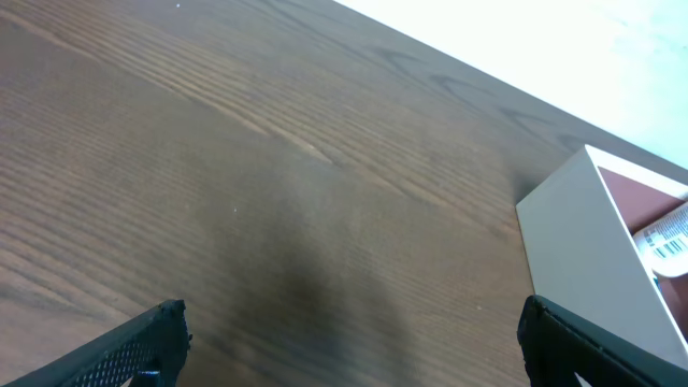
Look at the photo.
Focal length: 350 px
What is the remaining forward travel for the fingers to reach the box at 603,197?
16.1 cm.
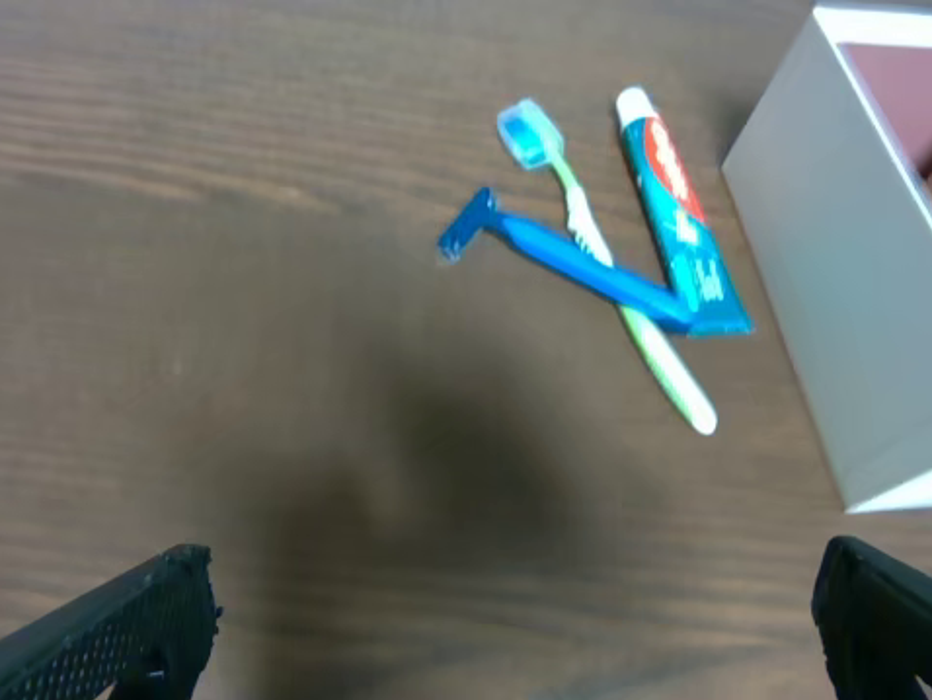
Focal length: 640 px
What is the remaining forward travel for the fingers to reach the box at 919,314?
12.0 cm.
